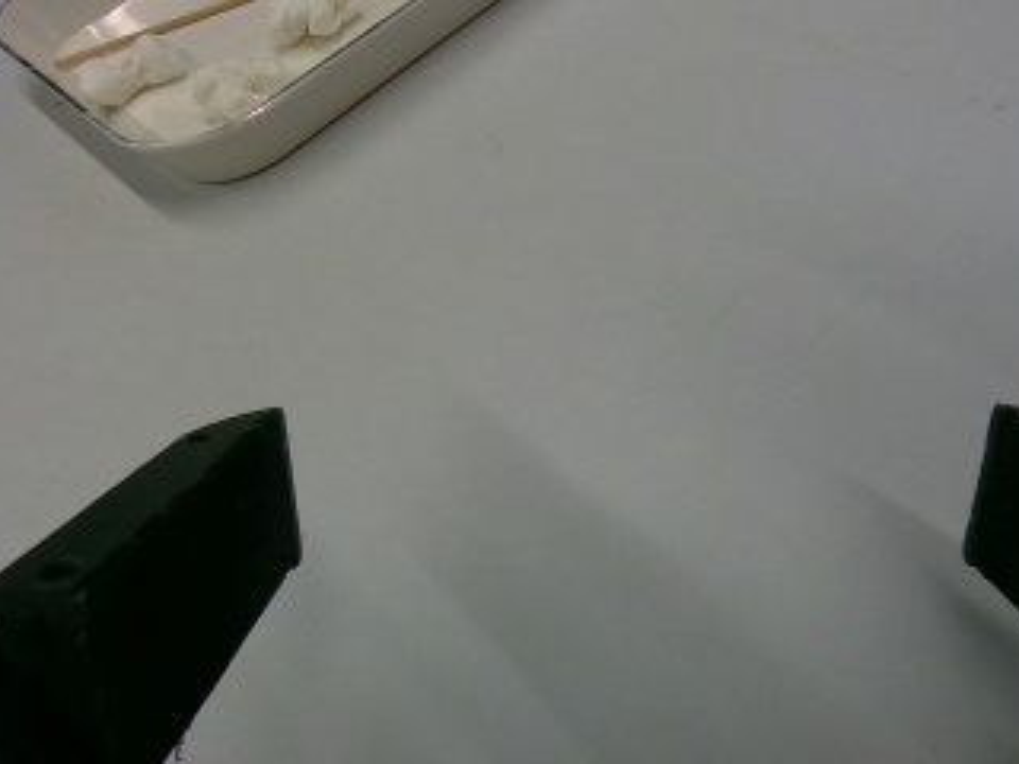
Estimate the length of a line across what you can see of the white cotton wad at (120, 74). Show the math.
Actual size ≈ 3.0 cm
Edges: (85, 92), (177, 48)
Apparent size = √((177 - 85)² + (92 - 48)²) = 102 px
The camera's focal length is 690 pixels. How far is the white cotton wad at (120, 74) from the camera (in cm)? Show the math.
Depth = focal length × actual size / apparent size = 690 × 3.0 / 102 = 20.3 cm
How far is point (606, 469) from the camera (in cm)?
12.3
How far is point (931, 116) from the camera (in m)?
0.157
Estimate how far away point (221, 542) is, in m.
0.072
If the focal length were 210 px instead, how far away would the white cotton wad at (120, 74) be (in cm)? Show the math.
Depth = focal length × actual size / apparent size = 210 × 3.0 / 102 = 6.2 cm
